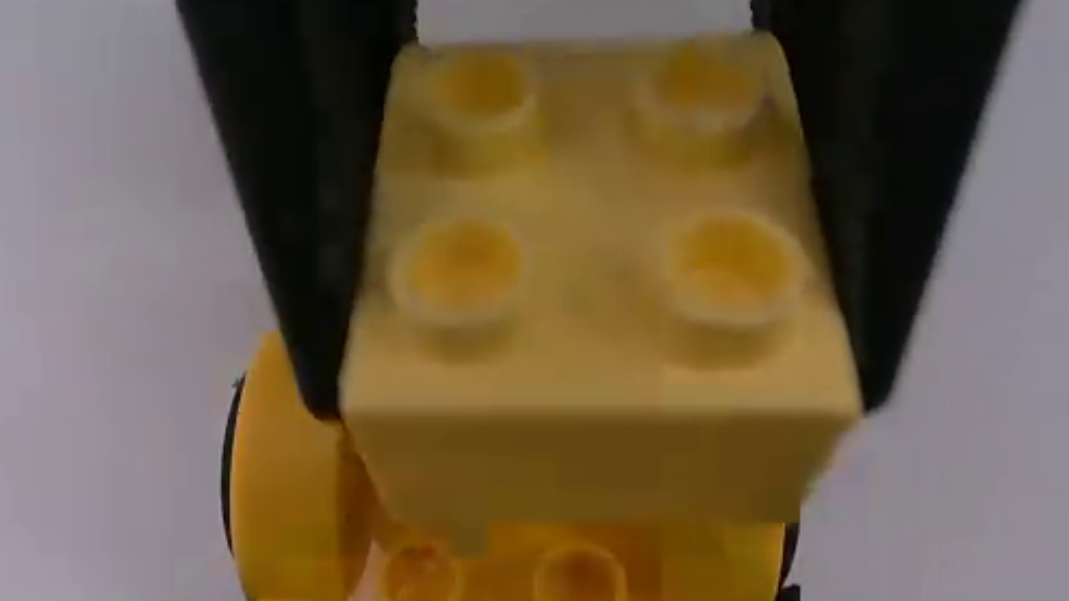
(1) distance from camera to the yellow block near (x=599, y=337)?
(1) 4 in
(2) 2 in
(3) 1 in
Solution: (2) 2 in
